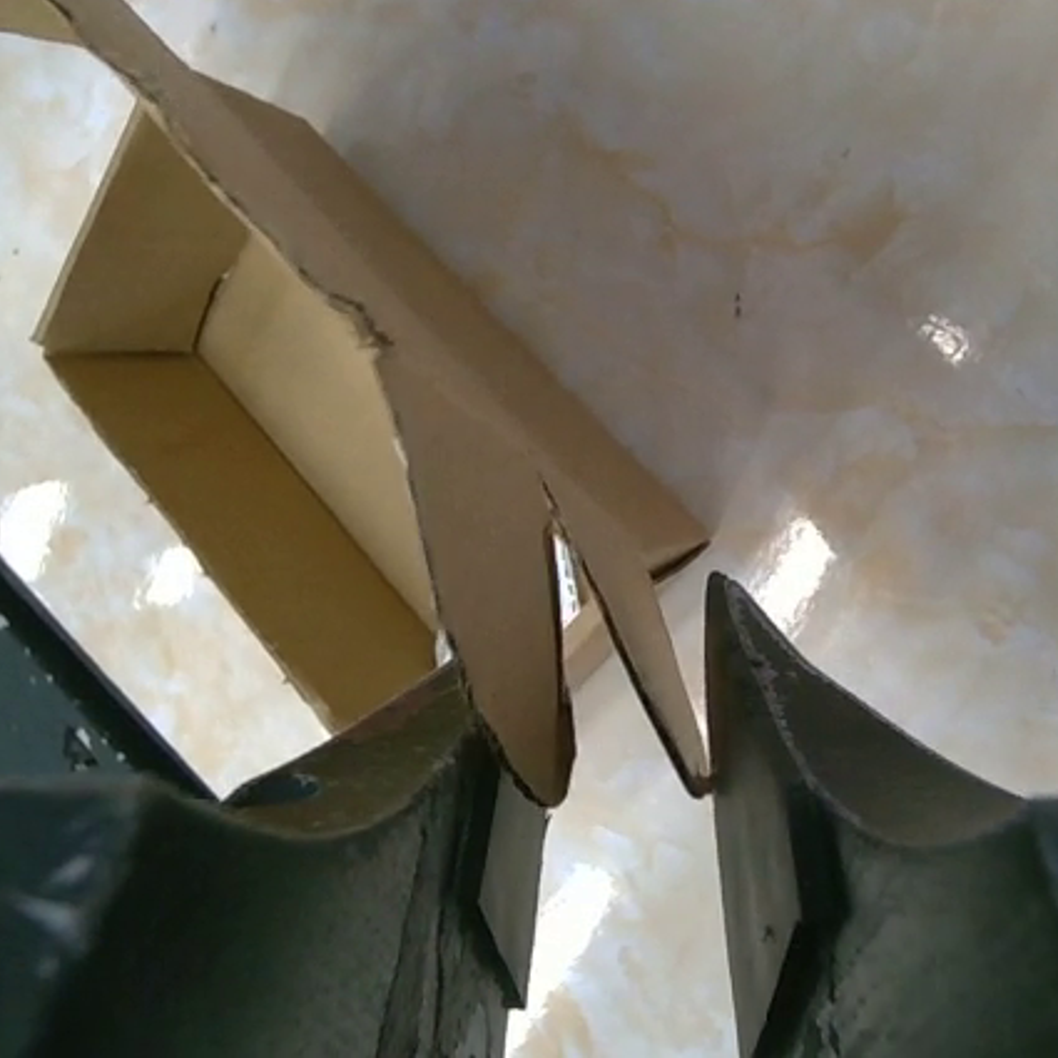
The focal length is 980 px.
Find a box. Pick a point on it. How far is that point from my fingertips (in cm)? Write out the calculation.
Where the fingertips would meet: at (632, 601), depth: about 14.9 cm
Box: at (372, 466), depth: about 29.8 cm
Ahead = object depth - fingertip depth = 29.8 - 14.9 = 14.9 cm
Right of the fingertips: about -8.3 cm
Down from the fingertips: about -2.1 cm
Straight-line distance = sqrt(ahead^2 + right^2 + down^2) = sqrt(14.9^2 + (-8.3)^2 + (-2.1)^2) = 17.2 cm
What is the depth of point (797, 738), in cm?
8.8
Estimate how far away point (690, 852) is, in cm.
26.6
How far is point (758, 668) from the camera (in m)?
0.106
